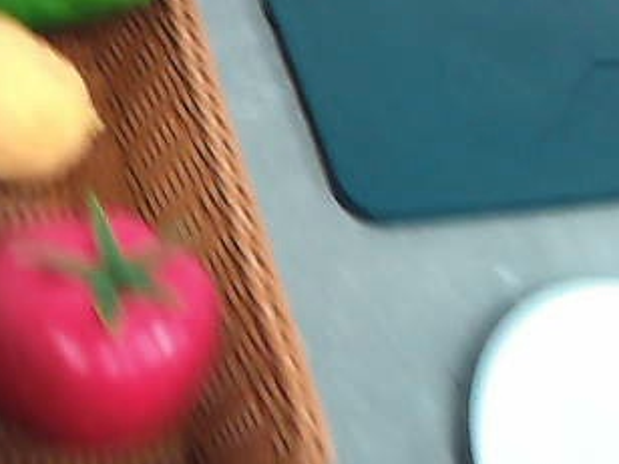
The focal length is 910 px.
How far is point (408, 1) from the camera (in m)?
0.516
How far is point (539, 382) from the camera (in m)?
0.417
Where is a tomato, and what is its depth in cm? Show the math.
Pixel: (89, 318)
Opposite edges: (34, 432), (139, 222)
Apparent size = √((139 − 34)² + (432 − 222)²) = 235 px
Actual size ≈ 7.8 cm
Distance from the camera = focal length × actual size / apparent size = 910 × 7.8 / 235 = 30.2 cm
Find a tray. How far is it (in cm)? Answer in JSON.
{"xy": [463, 91], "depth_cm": 49.5}
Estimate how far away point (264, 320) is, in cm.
31.9
